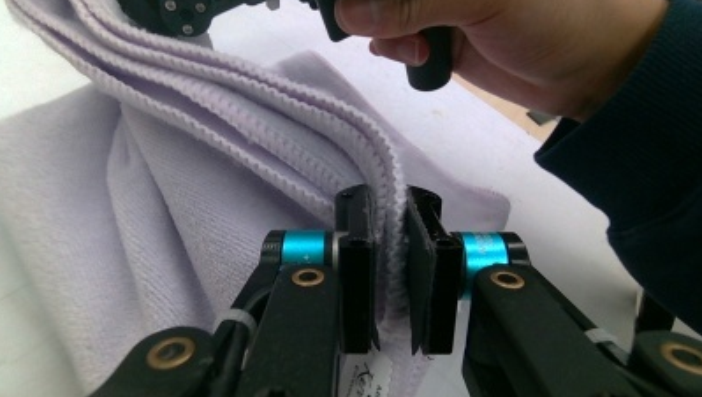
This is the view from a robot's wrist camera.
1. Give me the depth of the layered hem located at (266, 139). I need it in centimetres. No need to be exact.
11 cm, roughly.
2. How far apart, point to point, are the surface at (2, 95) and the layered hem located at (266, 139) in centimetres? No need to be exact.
The distance is about 17 cm.
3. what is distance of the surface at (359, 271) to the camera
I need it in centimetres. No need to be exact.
8 cm from the camera.
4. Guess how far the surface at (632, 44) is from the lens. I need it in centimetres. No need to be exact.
Its depth is about 15 cm.
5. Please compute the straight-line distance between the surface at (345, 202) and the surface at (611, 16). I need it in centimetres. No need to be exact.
13 cm
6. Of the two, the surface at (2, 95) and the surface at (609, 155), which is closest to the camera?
The surface at (609, 155), I think.
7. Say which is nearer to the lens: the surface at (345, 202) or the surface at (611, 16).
The surface at (345, 202) is nearer the lens.
